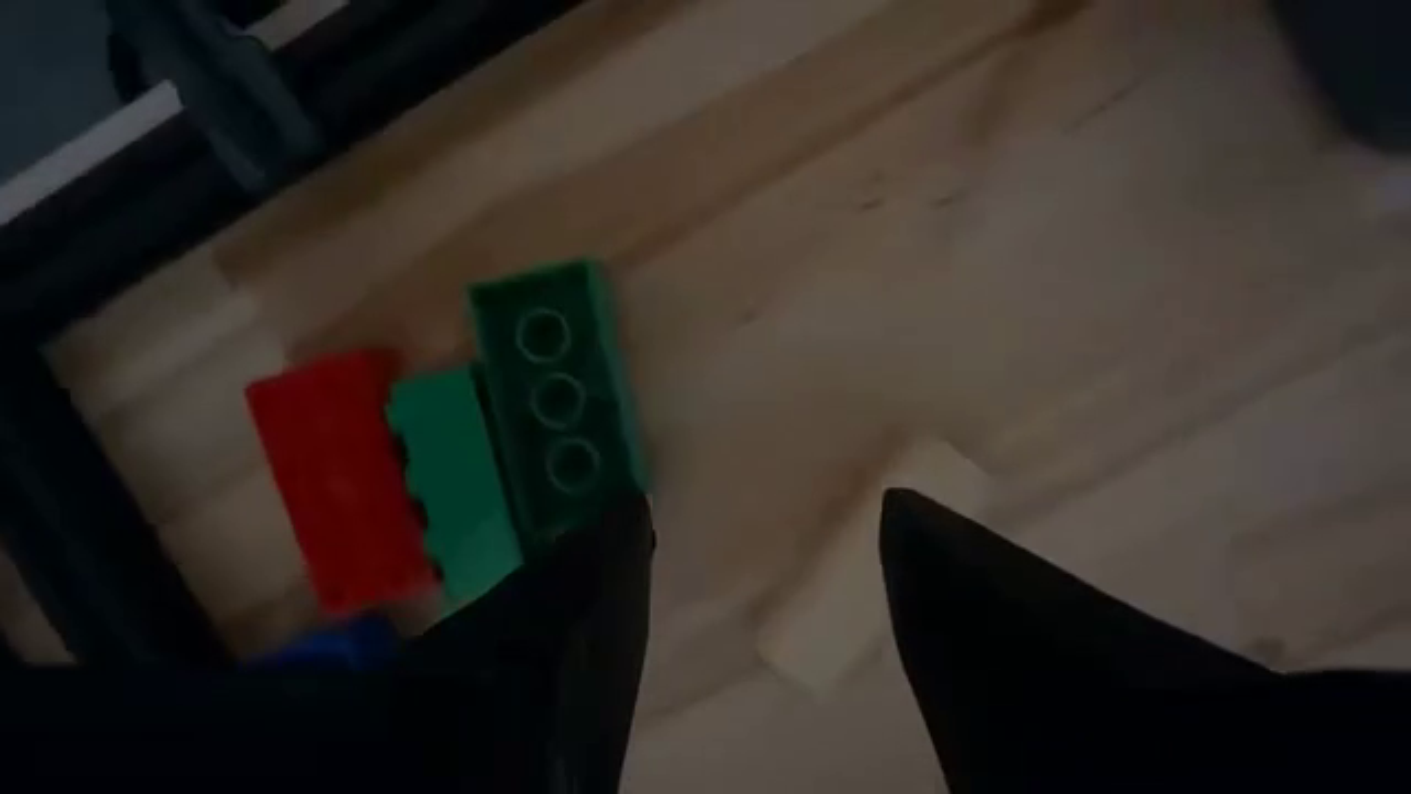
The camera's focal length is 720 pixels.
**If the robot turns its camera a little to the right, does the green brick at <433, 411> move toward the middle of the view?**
no

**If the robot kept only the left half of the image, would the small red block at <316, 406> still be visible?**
yes

